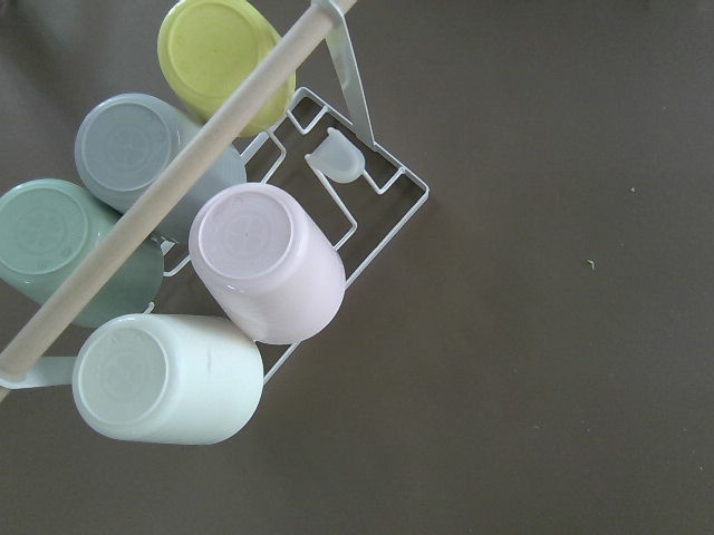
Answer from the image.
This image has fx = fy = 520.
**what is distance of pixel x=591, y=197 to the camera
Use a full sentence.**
Along the camera's viewing axis, pixel x=591, y=197 is 38.3 centimeters out.

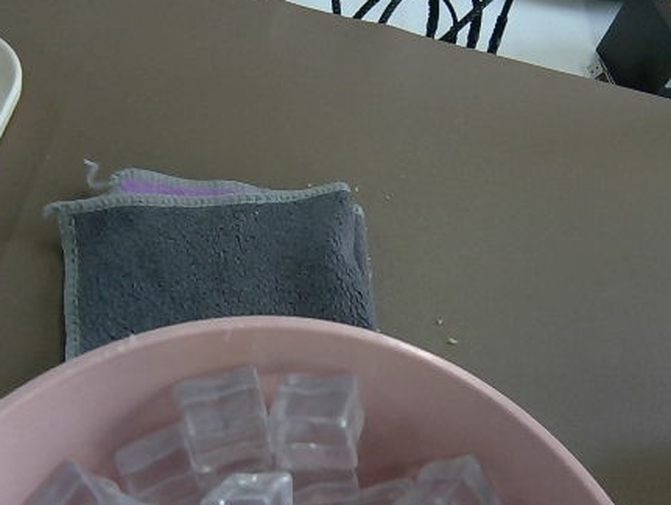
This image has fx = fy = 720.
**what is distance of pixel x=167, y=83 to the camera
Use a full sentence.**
Along the camera's viewing axis, pixel x=167, y=83 is 36.6 centimeters out.

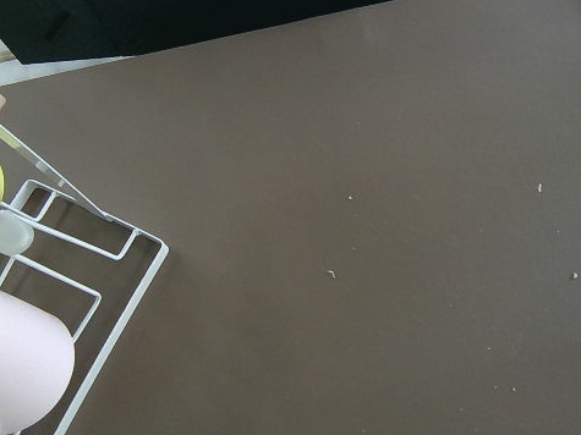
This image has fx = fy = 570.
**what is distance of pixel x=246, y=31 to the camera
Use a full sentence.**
Along the camera's viewing axis, pixel x=246, y=31 is 55.6 centimeters out.

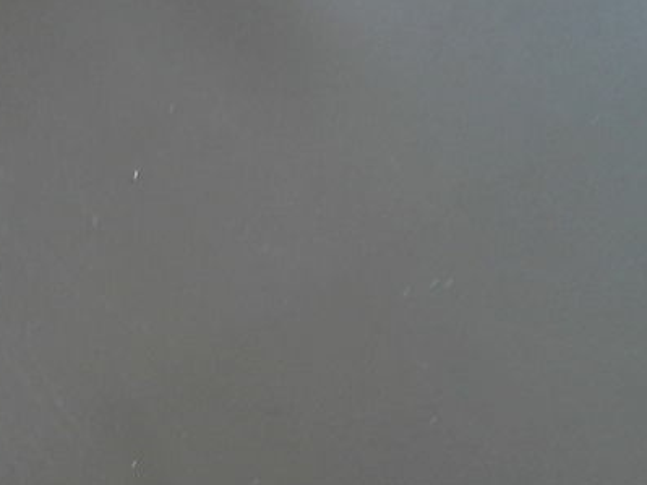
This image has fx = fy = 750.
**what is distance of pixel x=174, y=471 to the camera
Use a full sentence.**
Along the camera's viewing axis, pixel x=174, y=471 is 20.3 centimeters out.

